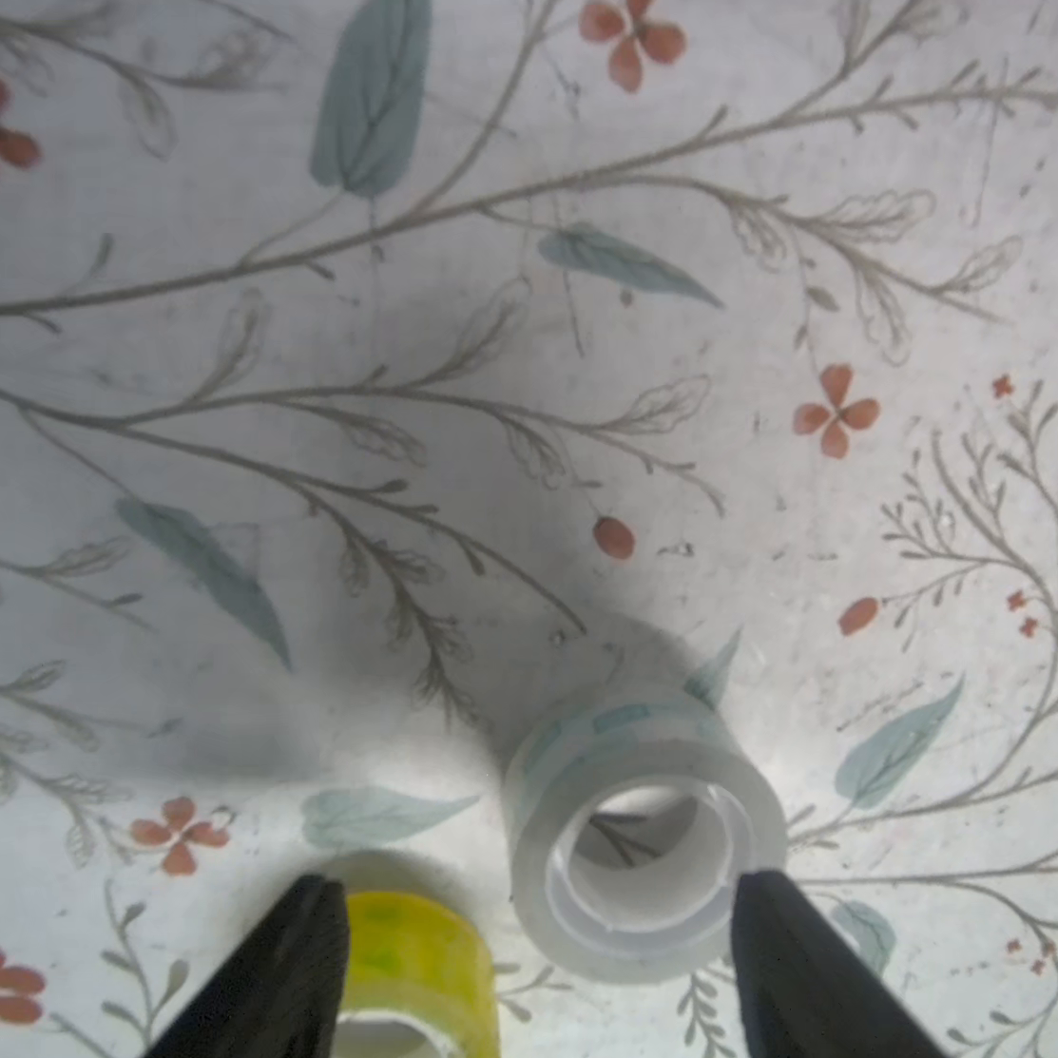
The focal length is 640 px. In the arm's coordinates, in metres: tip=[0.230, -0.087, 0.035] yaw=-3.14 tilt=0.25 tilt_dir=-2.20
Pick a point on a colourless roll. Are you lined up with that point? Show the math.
Colourless roll: pixel (624, 875)
Where the gripper would land: (525, 868)
Gap right in the picture ~ 0.021 m
Gap up in the picture ~ -0.016 m
Picture right, in the arm's axes = (cos(yaw), sin(yaw)) = (cos(-3.14), sin(-3.14)) = (-1.000, -0.002)
Picture up, in the arm's axes = (-sin(yaw), cos(yaw)) = (0.002, -1.000)
Move = gap right * picture right + gap up * picture up = 0.021 * (-1.000, -0.002) + (-0.016) * (0.002, -1.000) = (-0.021, 0.016) m
New position = tip + move = (0.230, -0.087) + (-0.021, 0.016) = (0.209, -0.071) m
Distance to move = sqrt((-0.021)**2 + 0.016**2) = 0.026 m
Lined up (within 0.02 m)? 0.026 >= 0.02, so no
